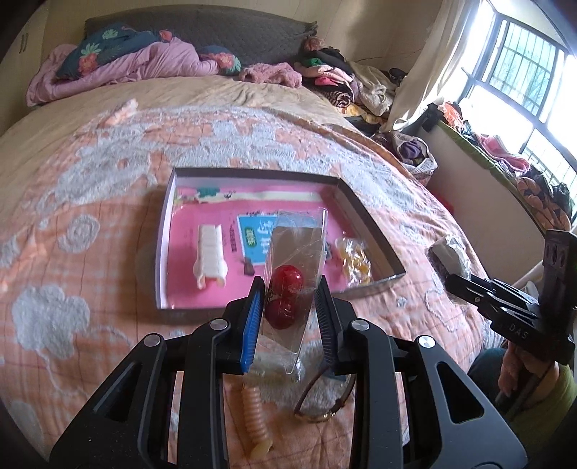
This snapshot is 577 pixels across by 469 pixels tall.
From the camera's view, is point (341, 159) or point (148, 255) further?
point (341, 159)

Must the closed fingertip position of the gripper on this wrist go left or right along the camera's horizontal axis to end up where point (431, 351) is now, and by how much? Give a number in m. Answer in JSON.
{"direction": "right", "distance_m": 0.050}

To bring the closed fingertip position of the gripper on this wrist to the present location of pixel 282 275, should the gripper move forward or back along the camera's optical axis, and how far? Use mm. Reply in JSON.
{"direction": "back", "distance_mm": 22}

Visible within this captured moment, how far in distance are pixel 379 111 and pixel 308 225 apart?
1.801 meters

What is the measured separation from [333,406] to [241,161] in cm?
42.9

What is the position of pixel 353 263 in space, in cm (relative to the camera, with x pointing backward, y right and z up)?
(-28.7, 8.8, -4.6)

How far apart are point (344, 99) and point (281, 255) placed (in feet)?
5.580

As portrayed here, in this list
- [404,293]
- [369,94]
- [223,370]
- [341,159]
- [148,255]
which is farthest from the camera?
[369,94]

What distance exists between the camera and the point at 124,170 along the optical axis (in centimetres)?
31.2

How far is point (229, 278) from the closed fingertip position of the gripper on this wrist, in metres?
0.131

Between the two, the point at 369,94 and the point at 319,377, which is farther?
the point at 369,94

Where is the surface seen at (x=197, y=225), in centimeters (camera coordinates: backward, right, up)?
(-28.1, -12.2, 0.6)

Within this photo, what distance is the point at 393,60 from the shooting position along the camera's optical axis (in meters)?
1.571

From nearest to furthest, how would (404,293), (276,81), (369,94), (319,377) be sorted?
(319,377)
(404,293)
(276,81)
(369,94)

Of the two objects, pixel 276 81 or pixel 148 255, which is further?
pixel 276 81

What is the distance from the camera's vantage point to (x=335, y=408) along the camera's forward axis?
0.157 metres

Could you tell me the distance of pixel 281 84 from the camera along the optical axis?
123.2 cm

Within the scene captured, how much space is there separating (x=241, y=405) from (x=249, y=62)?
81.95 inches

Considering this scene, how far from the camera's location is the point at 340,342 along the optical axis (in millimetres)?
70

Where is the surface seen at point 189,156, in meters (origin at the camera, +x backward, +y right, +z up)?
(-0.388, -0.194, 0.145)

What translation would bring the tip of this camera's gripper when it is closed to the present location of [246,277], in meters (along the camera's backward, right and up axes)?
(-0.119, -0.048, -0.020)

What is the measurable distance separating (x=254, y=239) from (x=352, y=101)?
1655mm

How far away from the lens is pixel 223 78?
3.615ft

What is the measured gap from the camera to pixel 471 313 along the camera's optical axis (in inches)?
12.26

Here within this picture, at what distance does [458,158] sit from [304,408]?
6.393ft

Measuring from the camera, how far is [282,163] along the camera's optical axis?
0.463m

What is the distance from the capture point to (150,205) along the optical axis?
278 millimetres
